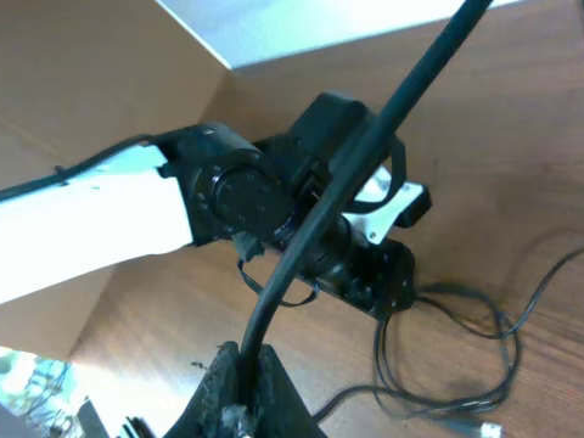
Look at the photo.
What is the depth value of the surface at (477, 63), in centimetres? Approximately 51.9 centimetres.
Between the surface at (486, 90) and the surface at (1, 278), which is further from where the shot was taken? The surface at (486, 90).
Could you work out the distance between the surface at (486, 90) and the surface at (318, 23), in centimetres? The distance is about 35.7 centimetres.
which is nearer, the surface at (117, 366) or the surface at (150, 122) It's the surface at (117, 366).
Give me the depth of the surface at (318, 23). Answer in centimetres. Its depth is about 72.2 centimetres.
